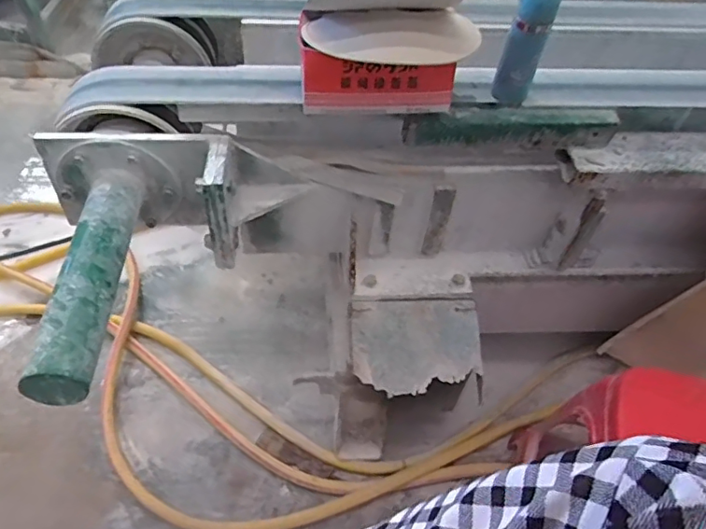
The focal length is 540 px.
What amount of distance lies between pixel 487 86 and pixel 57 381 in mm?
888

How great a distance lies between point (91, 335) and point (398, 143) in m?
0.676

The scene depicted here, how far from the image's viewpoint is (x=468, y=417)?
4.644ft

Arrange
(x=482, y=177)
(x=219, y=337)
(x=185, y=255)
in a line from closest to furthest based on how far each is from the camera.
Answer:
(x=482, y=177)
(x=219, y=337)
(x=185, y=255)

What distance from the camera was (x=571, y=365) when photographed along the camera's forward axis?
1.544 meters

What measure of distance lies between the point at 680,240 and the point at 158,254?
1.424m

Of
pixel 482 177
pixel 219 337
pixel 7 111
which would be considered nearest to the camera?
pixel 482 177

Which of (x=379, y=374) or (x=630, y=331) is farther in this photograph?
(x=630, y=331)

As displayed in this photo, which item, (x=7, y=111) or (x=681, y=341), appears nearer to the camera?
(x=681, y=341)

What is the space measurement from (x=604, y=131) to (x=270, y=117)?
610 millimetres

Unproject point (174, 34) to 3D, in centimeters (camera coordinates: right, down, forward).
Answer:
(-40.6, -52.4, 120.5)

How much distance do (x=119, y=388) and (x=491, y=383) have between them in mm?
986

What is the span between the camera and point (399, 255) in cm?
120.3

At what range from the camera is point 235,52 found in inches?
53.38

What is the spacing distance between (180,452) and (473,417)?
2.434 feet

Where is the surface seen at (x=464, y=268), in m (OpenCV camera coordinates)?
(0.245, 0.008, 1.210)

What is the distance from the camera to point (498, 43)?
121.0cm

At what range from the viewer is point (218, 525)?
1.225m

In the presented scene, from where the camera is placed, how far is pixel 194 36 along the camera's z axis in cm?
118.3

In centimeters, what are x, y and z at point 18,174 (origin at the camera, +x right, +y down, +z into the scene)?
(-122.7, -33.2, 193.6)

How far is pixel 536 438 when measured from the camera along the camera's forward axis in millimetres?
1339

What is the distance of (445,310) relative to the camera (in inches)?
46.00
